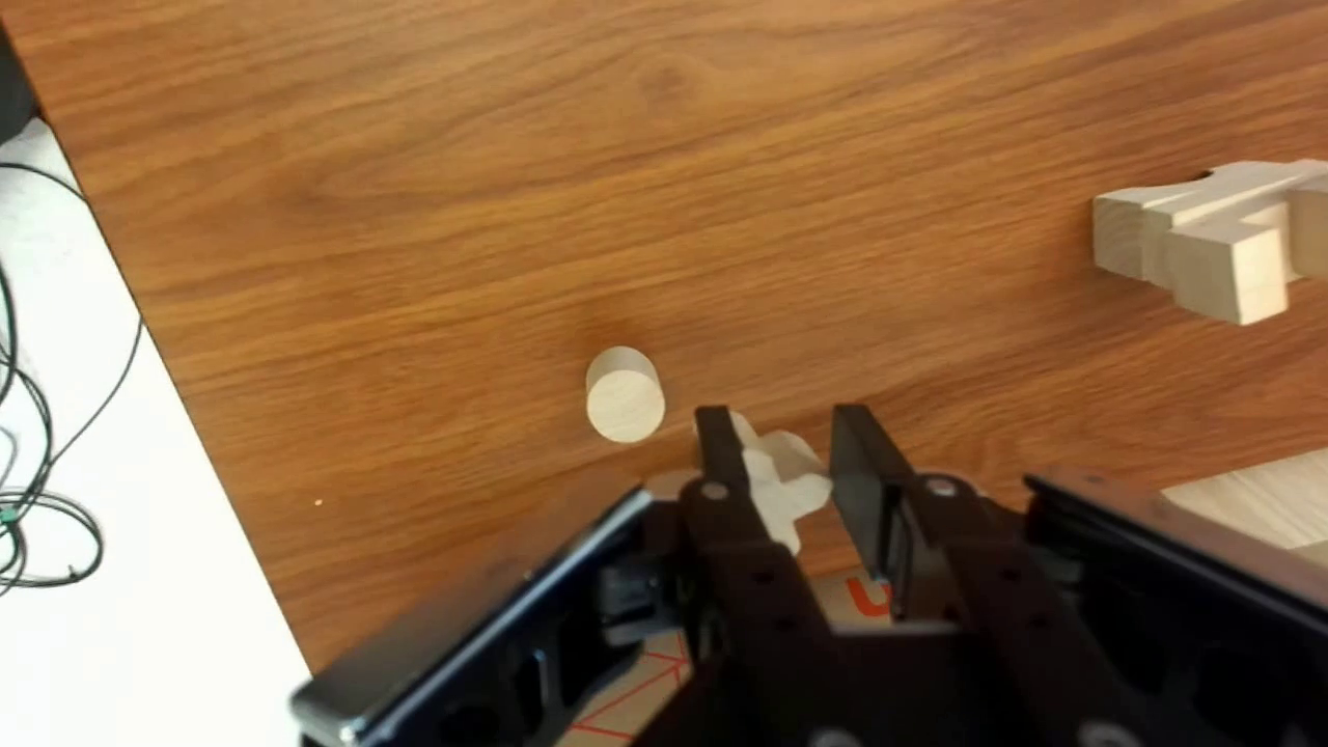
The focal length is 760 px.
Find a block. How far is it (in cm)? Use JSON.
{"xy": [1224, 255], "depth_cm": 23.6}
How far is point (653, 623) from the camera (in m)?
0.123
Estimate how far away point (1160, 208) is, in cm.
26.4
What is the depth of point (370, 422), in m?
0.296
